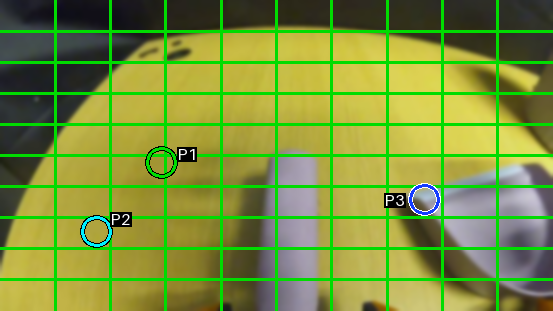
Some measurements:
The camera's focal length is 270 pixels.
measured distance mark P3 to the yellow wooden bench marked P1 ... 26.1cm.
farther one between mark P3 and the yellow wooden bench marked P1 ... The yellow wooden bench marked P1.
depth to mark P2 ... 20.7cm.
